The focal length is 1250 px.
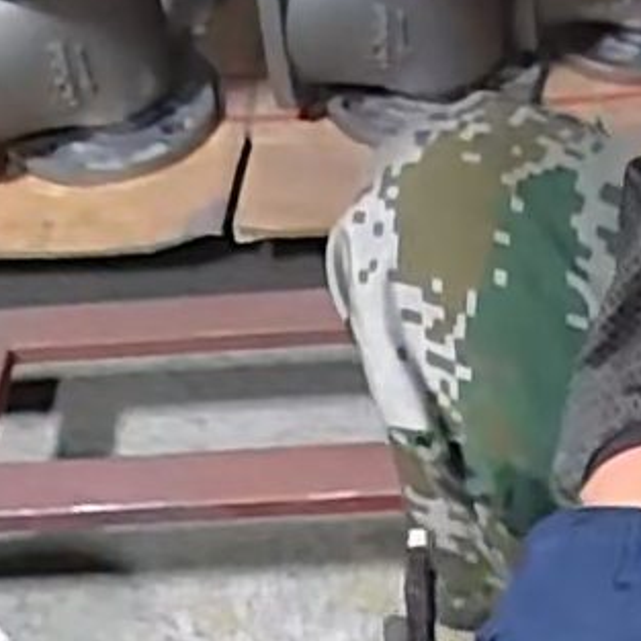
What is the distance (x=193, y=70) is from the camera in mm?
1045

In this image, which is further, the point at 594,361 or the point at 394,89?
the point at 394,89

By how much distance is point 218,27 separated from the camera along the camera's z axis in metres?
1.088

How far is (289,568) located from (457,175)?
0.480 m

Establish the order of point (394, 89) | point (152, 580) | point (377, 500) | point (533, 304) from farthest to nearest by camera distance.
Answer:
point (394, 89) > point (152, 580) > point (377, 500) > point (533, 304)

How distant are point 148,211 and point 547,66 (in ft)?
1.134

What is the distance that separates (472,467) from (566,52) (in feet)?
2.044

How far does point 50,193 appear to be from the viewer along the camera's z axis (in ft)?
3.139

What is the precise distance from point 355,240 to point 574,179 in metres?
0.083

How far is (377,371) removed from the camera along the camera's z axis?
1.513 ft

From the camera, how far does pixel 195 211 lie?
906mm

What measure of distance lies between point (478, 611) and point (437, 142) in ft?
0.880

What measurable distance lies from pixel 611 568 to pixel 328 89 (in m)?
0.744

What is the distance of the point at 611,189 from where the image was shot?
0.440 m

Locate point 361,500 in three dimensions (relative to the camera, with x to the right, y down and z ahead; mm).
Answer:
(24, 104, 751)

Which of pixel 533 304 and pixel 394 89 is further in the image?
pixel 394 89

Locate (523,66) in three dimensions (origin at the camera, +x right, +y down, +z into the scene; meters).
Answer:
(0.166, -0.207, 1.001)

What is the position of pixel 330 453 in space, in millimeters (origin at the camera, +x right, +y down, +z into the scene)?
(6, 79, 764)

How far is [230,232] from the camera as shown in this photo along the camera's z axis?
2.936 feet

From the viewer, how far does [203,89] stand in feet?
3.366

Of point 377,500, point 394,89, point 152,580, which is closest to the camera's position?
point 377,500

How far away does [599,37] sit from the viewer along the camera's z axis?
3.267ft
